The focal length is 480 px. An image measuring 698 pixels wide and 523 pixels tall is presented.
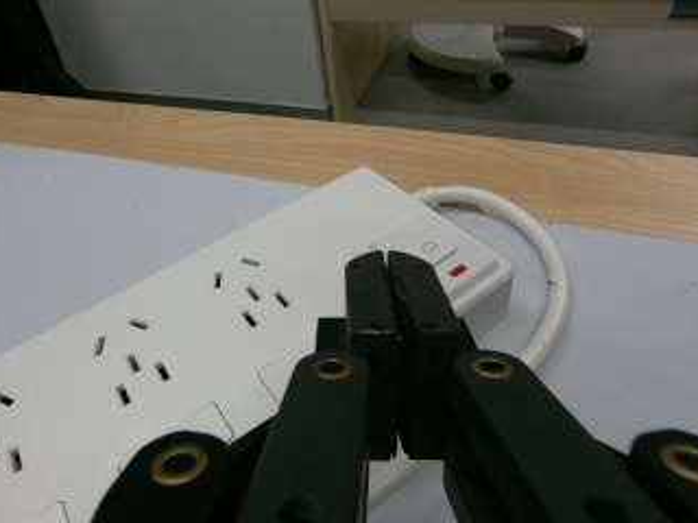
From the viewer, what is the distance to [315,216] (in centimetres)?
19.2

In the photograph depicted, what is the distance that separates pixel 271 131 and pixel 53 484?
0.258 meters

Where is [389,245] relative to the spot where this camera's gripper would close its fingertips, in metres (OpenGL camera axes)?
(0.007, 0.012, -0.061)

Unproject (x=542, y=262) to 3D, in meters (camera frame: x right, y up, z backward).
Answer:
(0.080, 0.000, -0.197)

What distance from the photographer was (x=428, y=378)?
0.075m

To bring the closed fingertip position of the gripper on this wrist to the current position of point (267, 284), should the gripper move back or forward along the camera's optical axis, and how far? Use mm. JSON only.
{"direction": "forward", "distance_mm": 55}

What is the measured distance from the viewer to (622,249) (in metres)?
0.197

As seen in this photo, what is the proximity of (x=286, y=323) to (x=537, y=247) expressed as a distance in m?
0.111

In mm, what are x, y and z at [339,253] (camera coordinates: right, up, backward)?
(-4, 3, -176)

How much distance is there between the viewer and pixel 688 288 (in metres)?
0.181

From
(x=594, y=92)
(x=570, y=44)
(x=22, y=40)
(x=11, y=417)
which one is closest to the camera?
(x=11, y=417)

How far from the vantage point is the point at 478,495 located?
6.6 centimetres

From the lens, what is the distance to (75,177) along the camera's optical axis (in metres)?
0.274

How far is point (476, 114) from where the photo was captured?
57.95 inches

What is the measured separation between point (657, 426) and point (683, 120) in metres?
1.556

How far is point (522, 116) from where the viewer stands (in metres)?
1.443

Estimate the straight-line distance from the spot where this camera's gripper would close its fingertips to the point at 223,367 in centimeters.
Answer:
6.2

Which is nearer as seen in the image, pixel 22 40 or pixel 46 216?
pixel 46 216

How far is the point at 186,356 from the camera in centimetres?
14.9

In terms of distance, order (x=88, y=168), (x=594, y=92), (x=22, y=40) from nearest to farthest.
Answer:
(x=88, y=168), (x=22, y=40), (x=594, y=92)

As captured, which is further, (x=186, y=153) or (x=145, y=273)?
(x=186, y=153)

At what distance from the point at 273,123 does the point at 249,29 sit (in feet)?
3.696

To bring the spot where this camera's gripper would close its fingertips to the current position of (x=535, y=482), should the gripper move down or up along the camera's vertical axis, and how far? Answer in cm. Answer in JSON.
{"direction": "down", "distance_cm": 1.7}

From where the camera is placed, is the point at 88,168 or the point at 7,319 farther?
the point at 88,168

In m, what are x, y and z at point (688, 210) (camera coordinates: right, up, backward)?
(0.172, 0.026, -0.240)

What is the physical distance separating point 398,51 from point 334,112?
23.91 inches

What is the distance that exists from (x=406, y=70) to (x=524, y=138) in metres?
0.576
